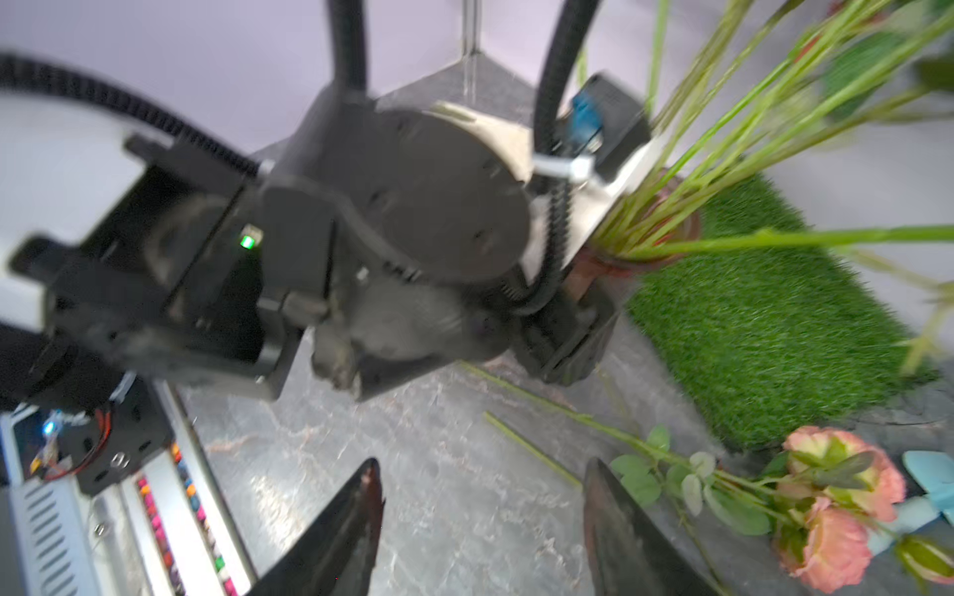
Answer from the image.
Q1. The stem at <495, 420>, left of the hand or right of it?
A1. right

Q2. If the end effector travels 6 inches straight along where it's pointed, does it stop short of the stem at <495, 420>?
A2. Yes

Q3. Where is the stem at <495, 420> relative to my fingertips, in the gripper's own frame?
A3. Right by 0.7 inches, down by 7.2 inches, forward by 7.7 inches

